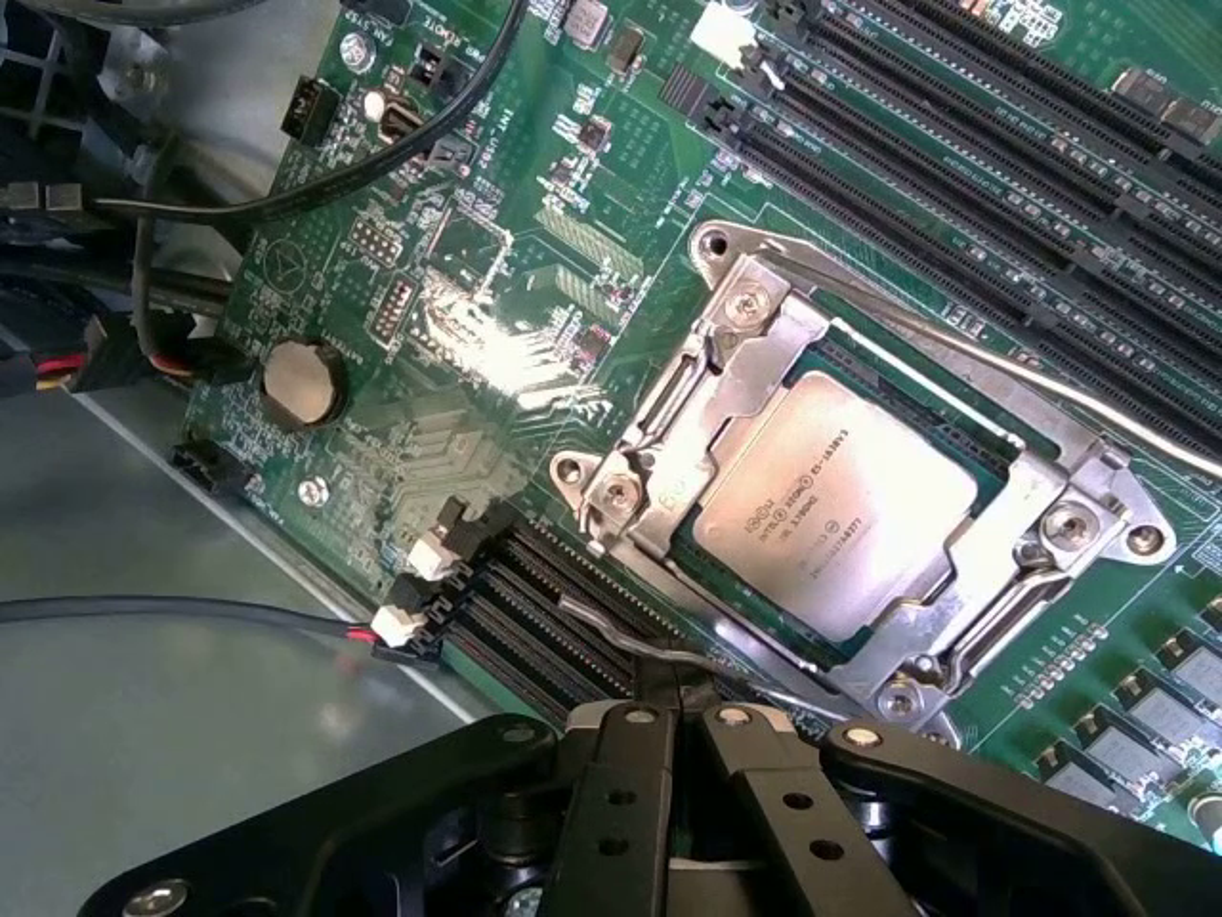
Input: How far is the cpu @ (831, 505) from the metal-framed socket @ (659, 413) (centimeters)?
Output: 3.8
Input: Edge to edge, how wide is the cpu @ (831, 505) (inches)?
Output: 1.6
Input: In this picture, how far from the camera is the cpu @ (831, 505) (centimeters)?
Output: 14.1
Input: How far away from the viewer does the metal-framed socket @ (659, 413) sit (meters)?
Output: 0.150
